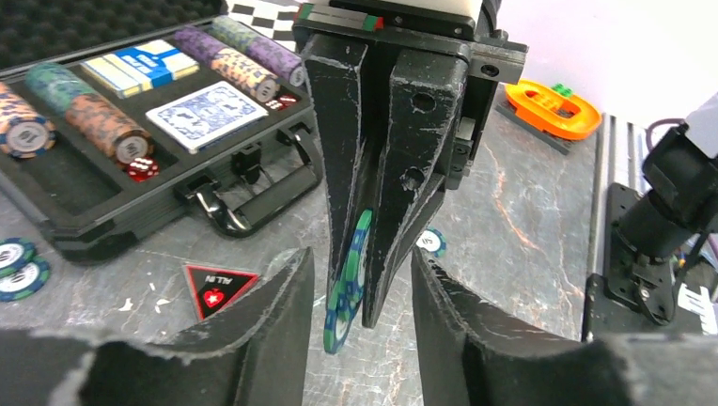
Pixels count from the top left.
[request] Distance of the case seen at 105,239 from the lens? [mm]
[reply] 315 mm
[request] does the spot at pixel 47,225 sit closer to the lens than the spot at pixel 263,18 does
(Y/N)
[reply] Y
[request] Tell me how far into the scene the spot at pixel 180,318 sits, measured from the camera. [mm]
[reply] 317 mm
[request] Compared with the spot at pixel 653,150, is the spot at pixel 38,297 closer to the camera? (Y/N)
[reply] Y
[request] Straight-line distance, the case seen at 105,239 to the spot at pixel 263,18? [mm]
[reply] 501 mm
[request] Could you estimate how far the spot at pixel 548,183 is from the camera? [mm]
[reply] 516 mm
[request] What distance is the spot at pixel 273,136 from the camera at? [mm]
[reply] 412 mm
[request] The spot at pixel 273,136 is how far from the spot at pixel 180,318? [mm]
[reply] 190 mm
